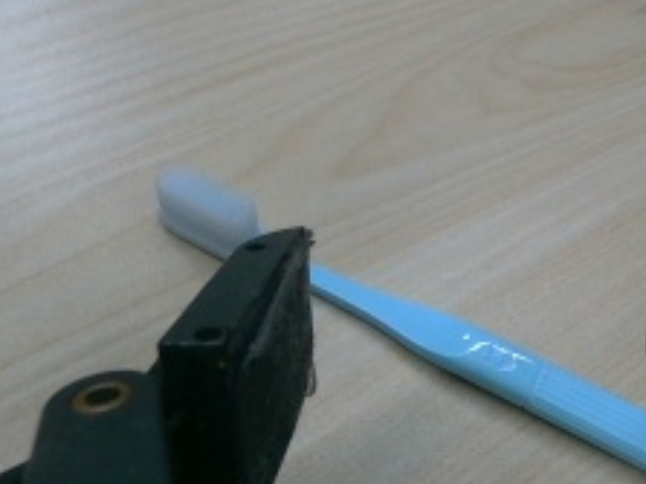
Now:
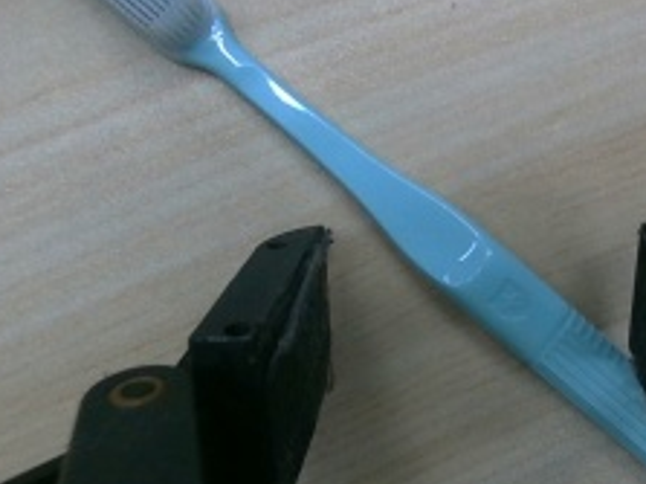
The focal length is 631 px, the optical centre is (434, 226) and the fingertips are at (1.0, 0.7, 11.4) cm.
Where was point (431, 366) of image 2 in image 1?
[451, 441]
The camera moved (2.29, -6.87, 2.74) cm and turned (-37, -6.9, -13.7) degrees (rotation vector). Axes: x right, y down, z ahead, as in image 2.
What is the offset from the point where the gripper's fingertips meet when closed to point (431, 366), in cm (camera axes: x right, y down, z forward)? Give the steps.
Same point in image 1: (451, 441)
Lens distortion: small
With the camera's turn undone = (451, 441) rotated by (37, 6.9, 13.7) degrees = (528, 30)
Disparity in y = 30 - 366 = -336 px
Pixels from centre = 30 - 226 = -196 px
Depth = (focal length * move down - pixels from centre * move ahead) / disparity = (631 * (-6.87) - (-196) * 2.74) / (-336) = (-4334.97 - (-537.04)) / (-336) = -3797.93 / (-336) = 11.3 cm
Right of the camera = (x - centre x) * depth / focal length = (431 - 434) * 11.3 / 631 = -0.1 cm
Down from the camera = (y - centre y) * depth / focal length = (366 - 226) * 11.3 / 631 = 2.5 cm
Offset = (right, down, depth) - fingertips = (-0.1, 2.5, 11.3) - (1.0, 0.7, 11.4) = (-1.1, 1.8, -0.1) cm
Would closing now pinch that exact spot? maybe
